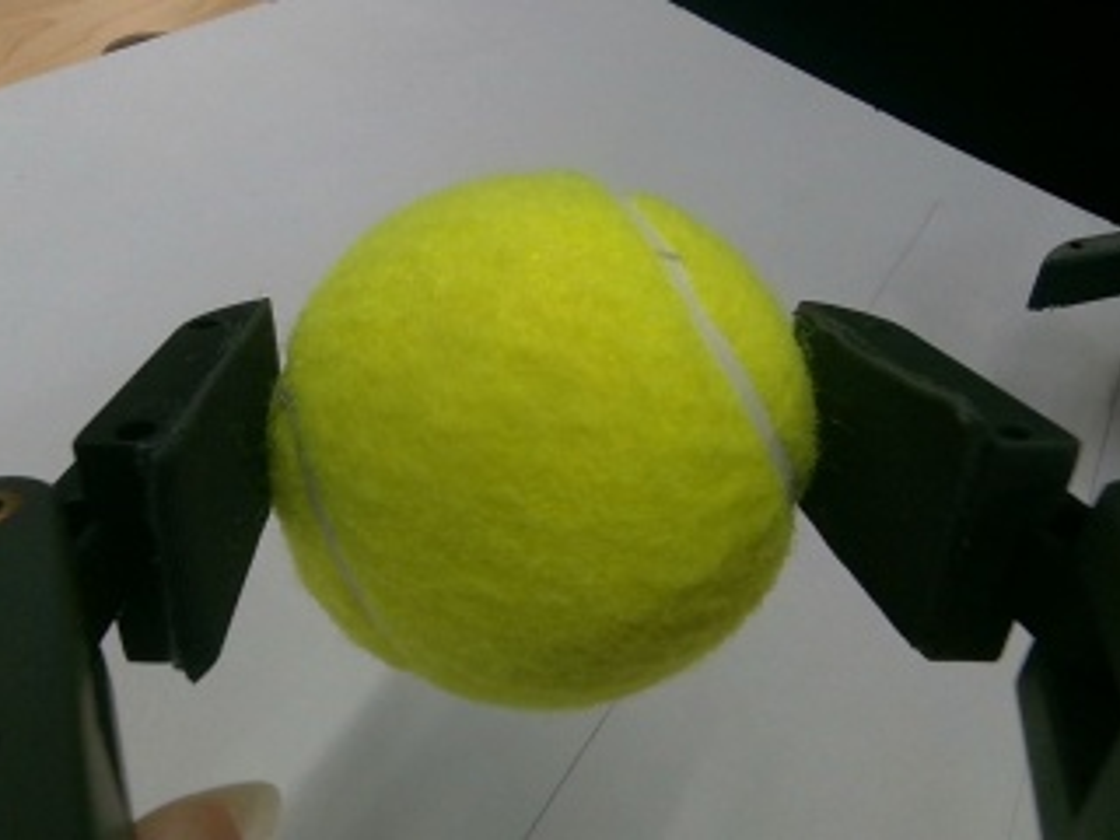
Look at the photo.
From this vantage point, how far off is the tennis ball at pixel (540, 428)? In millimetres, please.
about 78 mm

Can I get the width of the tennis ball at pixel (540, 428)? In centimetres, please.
about 6 cm

